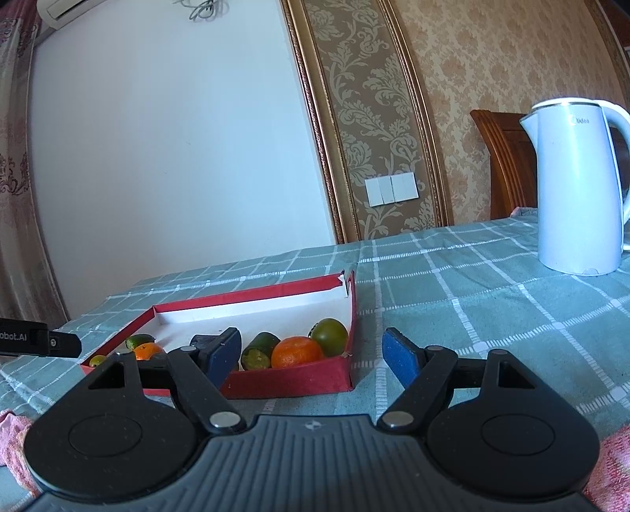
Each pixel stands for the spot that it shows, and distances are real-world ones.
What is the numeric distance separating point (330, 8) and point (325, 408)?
3.761ft

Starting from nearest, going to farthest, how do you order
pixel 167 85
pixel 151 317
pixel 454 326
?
1. pixel 454 326
2. pixel 151 317
3. pixel 167 85

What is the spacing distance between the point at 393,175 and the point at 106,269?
1122 mm

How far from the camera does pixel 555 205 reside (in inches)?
11.05

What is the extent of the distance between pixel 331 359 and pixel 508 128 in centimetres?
115.5

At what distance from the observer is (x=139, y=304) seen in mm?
577

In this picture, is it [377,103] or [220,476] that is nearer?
[220,476]

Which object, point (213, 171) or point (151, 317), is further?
point (213, 171)

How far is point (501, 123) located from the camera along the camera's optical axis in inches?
34.21

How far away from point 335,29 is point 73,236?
4.170 ft

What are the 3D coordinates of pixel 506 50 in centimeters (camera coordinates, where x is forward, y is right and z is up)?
(86.3, 89.8, 97.7)

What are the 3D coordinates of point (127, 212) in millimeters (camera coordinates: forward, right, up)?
(924, -684, 182)

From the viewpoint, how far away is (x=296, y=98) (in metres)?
0.895

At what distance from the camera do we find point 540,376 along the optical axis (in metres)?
0.157

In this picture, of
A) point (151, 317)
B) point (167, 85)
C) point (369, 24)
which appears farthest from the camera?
point (167, 85)

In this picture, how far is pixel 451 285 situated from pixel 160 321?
0.437m

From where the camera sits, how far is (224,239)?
982mm

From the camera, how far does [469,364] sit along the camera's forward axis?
0.266 ft

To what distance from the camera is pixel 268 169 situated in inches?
37.22

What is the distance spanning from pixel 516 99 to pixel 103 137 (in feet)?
5.670

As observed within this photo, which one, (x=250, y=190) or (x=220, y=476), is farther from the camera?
(x=250, y=190)

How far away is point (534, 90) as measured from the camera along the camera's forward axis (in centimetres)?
91.3

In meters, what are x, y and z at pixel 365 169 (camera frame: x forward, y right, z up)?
(0.888, 0.166, 0.291)
